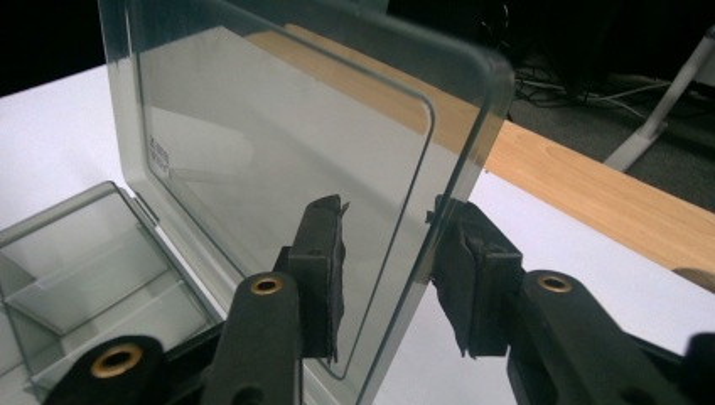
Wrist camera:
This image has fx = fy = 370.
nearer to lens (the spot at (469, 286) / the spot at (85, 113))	The spot at (469, 286).
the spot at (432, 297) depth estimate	8.2 inches.
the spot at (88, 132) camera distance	12.6 inches.
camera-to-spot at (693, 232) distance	10.1 inches.
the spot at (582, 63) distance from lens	50.7 inches.
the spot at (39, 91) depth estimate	14.5 inches.
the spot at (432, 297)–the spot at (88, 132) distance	12.7 inches.
